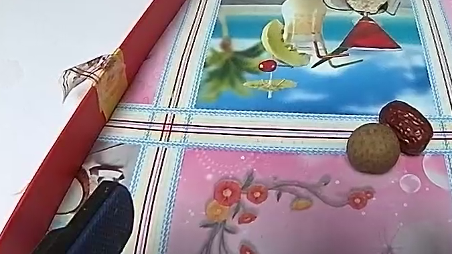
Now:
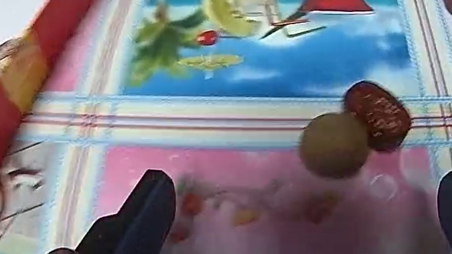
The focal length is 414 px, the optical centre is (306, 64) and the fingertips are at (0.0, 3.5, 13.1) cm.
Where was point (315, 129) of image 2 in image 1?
[356, 137]
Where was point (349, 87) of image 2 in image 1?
[384, 106]
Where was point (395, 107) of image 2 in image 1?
[420, 120]
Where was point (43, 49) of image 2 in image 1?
[127, 67]
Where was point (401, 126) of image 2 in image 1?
[424, 135]
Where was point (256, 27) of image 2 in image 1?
[307, 58]
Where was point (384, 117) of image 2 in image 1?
[411, 127]
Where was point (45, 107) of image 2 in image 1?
[126, 116]
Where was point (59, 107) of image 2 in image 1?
[138, 116]
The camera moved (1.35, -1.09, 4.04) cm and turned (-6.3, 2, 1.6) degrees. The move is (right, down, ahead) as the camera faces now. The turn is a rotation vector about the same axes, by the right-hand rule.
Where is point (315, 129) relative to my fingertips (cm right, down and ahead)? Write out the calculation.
Match in image 1: (356, 137)
Lens distortion: small
With the camera's turn undone = (356, 137) rotated by (6.3, -2, -1.6) degrees = (342, 89)
Shift in y = 89 - 129 = -40 px
Pixels from centre = 89 - 64 = 25 px
Depth = (focal length * move down - pixels from centre * move ahead) / shift = (414 * (-1.09) - 25 * 4.04) / (-40) = (-451.26 - 101) / (-40) = -552.26 / (-40) = 13.8 cm
Right of the camera = (x - centre x) * depth / focal length = (315 - 306) * 13.8 / 414 = 0.3 cm
Down from the camera = (y - centre y) * depth / focal length = (129 - 64) * 13.8 / 414 = 2.2 cm
From the fingertips = (right, down, depth) - fingertips = (0.3, 2.2, 13.8) - (0.0, 3.5, 13.1) = (0.3, -1.3, 0.7) cm
Would closing now pinch that exact spot? maybe
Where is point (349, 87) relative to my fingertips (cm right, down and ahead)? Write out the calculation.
Match in image 1: (384, 106)
Lens distortion: small
With the camera's turn undone = (384, 106) rotated by (6.3, -2, -1.6) degrees = (369, 58)
Shift in y = 58 - 87 = -29 px
Pixels from centre = 58 - 64 = -6 px
Depth = (focal length * move down - pixels from centre * move ahead) / shift = (414 * (-1.09) - (-6) * 4.04) / (-29) = (-451.26 - (-24.24)) / (-29) = -427.02 / (-29) = 14.7 cm
Right of the camera = (x - centre x) * depth / focal length = (349 - 306) * 14.7 / 414 = 1.5 cm
Down from the camera = (y - centre y) * depth / focal length = (87 - 64) * 14.7 / 414 = 0.8 cm
From the fingertips = (right, down, depth) - fingertips = (1.5, 0.8, 14.7) - (0.0, 3.5, 13.1) = (1.5, -2.7, 1.6) cm
Would closing now pinch that exact spot? no
